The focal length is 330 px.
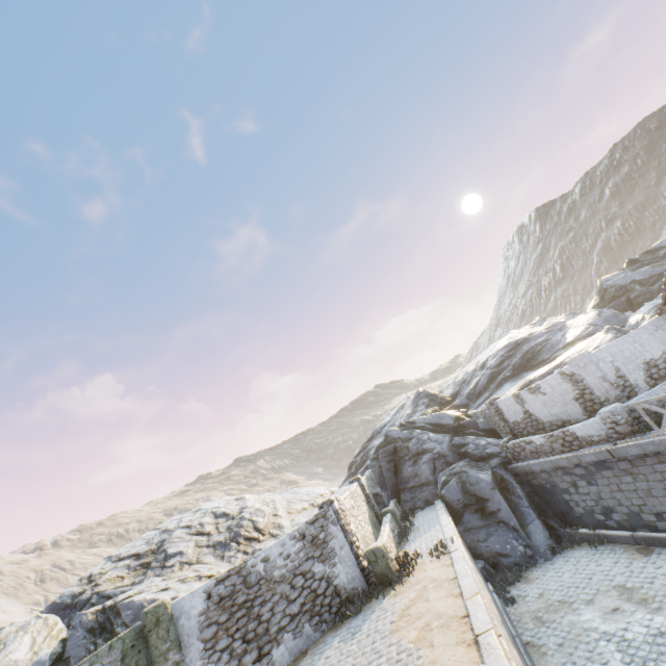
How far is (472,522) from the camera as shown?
52.7ft

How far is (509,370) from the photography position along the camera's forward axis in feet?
88.5

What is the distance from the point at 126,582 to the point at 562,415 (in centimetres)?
2122

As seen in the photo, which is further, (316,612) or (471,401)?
(471,401)

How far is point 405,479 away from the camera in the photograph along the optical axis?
812 inches

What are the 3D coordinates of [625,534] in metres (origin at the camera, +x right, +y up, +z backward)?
(10.75, -7.39, -12.22)

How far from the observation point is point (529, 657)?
9.76m

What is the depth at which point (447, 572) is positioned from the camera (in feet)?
31.6

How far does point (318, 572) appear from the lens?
11.1m

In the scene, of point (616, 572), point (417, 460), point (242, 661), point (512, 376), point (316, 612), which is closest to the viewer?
point (242, 661)

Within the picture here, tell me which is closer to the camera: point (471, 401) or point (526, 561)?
point (526, 561)

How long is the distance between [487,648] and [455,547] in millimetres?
5244

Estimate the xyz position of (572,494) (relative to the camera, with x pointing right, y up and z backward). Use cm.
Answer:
(1024, -691, -1422)

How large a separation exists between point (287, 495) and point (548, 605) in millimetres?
18823

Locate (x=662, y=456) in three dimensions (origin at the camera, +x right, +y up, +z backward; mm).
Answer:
(10648, -3987, -10766)

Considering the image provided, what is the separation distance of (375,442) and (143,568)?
18693 mm

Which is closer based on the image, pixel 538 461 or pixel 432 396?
pixel 538 461

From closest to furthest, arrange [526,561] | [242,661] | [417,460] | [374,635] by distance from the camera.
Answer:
[374,635] < [242,661] < [526,561] < [417,460]

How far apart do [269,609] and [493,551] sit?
416 inches

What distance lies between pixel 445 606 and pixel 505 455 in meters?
11.5

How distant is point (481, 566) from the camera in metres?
14.8

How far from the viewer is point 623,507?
1228cm

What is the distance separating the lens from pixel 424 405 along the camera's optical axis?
28.3 m
